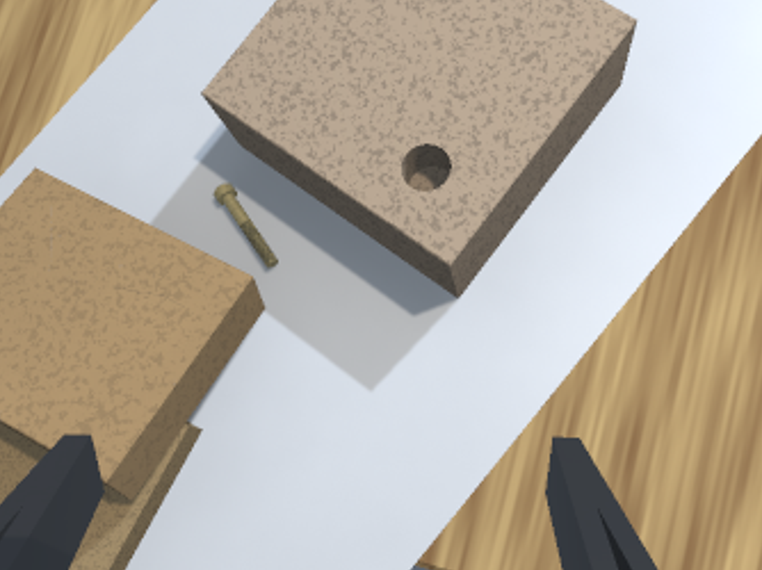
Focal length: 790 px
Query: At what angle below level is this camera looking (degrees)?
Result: 72
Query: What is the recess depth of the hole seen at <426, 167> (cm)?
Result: 1.7
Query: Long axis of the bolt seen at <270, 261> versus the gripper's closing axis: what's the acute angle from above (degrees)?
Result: 55
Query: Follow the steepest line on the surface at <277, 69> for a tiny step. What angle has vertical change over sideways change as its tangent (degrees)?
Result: 0
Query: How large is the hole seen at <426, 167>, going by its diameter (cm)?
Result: 1.6
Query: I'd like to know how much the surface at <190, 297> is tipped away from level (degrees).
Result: 14
